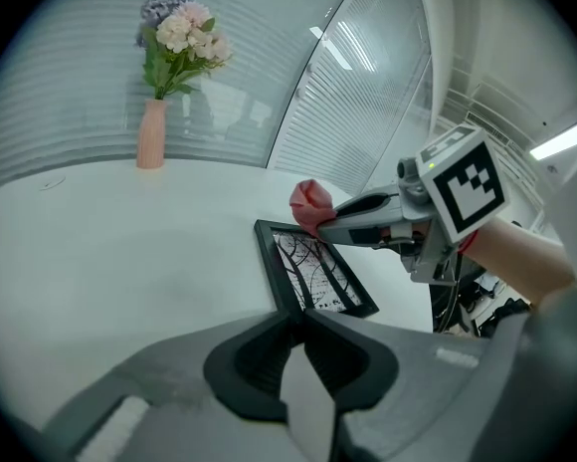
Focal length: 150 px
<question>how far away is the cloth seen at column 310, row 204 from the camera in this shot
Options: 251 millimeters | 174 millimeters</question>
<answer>174 millimeters</answer>
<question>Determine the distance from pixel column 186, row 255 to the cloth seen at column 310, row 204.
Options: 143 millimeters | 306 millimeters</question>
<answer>143 millimeters</answer>
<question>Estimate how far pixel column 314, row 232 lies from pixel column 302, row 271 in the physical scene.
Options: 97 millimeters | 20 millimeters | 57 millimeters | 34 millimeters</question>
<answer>57 millimeters</answer>
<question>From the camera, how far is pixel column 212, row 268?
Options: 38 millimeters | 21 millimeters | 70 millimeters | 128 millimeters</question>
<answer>128 millimeters</answer>
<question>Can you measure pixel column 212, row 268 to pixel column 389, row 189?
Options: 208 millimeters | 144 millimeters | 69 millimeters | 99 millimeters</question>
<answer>208 millimeters</answer>
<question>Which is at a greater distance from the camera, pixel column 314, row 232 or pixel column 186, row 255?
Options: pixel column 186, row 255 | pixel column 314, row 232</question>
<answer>pixel column 314, row 232</answer>
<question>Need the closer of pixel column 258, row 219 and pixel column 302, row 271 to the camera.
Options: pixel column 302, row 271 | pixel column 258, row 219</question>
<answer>pixel column 302, row 271</answer>
